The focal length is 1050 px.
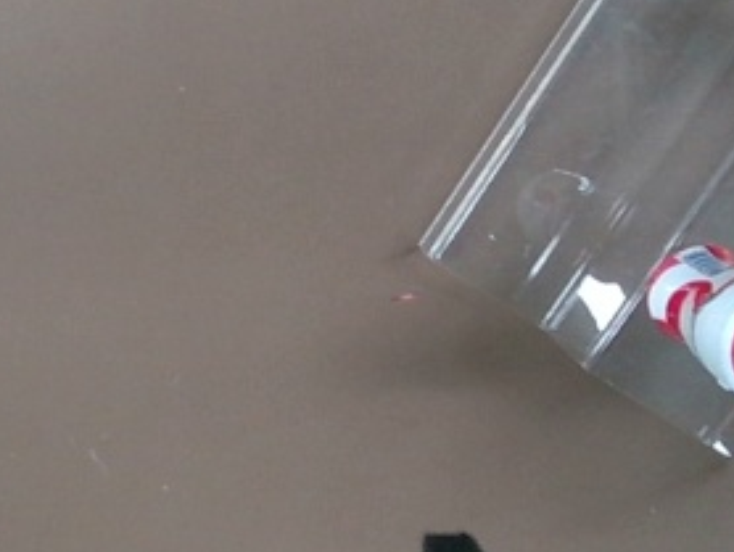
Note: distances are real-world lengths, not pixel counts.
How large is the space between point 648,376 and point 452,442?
0.115 meters

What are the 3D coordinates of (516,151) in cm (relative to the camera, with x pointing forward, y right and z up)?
(59.8, 8.2, 6.9)

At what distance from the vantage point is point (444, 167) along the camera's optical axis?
0.601 meters

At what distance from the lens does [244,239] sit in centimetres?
60.1

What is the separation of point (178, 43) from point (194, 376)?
19.5 centimetres

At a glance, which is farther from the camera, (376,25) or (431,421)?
(431,421)

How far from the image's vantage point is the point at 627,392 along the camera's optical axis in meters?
0.639

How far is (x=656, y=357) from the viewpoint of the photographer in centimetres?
62.4

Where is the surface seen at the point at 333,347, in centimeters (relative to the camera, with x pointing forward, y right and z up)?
(62.2, -2.0, -4.1)

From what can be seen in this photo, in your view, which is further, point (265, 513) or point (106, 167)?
point (265, 513)

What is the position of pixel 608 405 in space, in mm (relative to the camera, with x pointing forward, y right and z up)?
(646, 136, -73)

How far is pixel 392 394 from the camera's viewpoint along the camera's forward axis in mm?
632

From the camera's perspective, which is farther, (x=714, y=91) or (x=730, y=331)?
(x=714, y=91)

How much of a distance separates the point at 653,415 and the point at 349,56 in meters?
0.271

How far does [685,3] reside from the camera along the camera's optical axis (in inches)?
22.96

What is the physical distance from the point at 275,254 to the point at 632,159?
0.204m

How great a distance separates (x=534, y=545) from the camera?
665mm

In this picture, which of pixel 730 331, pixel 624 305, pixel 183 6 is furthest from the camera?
pixel 624 305

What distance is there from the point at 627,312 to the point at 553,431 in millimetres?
85

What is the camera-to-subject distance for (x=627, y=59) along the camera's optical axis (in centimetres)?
59.0

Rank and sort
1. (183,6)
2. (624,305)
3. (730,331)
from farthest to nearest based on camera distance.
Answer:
(624,305), (183,6), (730,331)

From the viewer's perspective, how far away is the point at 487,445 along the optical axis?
0.646 meters

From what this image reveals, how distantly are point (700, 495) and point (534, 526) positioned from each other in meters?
0.096
